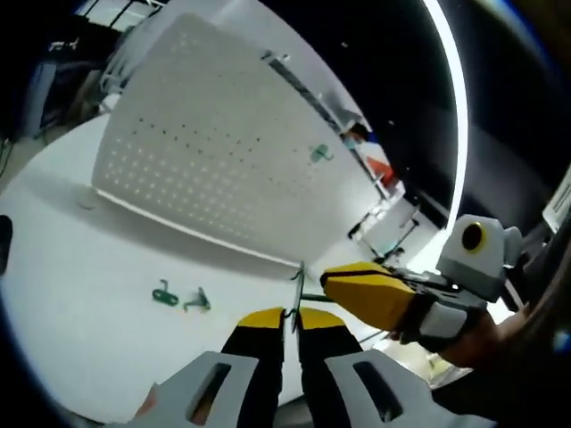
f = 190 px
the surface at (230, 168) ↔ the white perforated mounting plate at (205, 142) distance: 0.072 m
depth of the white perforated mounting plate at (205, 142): 0.291 m
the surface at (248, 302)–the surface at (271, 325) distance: 0.312 m
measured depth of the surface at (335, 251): 1.170 m
